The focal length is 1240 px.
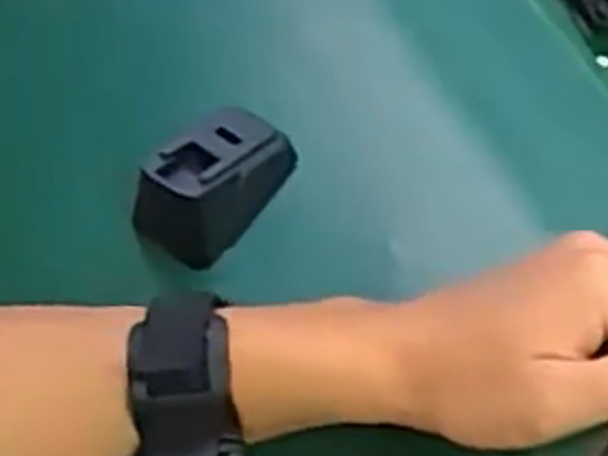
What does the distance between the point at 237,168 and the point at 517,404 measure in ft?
0.546

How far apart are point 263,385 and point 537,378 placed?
0.093 meters

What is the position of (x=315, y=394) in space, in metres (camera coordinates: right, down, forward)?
(0.004, 0.056, 0.419)

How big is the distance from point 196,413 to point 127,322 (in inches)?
1.77

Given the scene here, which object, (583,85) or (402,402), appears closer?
(402,402)

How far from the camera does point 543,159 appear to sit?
23.51 inches

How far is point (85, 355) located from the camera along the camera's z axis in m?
0.430

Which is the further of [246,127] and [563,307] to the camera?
[246,127]

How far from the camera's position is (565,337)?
0.393m

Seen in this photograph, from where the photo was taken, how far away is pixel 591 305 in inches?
15.51

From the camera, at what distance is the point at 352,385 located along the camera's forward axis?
412 millimetres

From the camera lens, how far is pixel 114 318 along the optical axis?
0.447 metres

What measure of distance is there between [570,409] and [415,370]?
51 mm

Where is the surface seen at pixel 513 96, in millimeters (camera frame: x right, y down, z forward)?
(103, -64, 611)

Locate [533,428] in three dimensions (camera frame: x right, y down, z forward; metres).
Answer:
(0.073, 0.064, 0.391)

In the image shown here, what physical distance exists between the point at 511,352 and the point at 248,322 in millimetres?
97

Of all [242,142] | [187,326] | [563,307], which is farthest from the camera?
[242,142]

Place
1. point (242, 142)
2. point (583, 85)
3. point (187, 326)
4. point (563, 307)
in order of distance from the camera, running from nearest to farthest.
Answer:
point (563, 307) → point (187, 326) → point (242, 142) → point (583, 85)

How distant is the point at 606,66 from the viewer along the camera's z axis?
53.4cm

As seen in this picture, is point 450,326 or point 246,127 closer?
point 450,326

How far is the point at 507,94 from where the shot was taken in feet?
2.019

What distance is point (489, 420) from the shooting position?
39.4cm

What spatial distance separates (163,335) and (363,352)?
0.070m
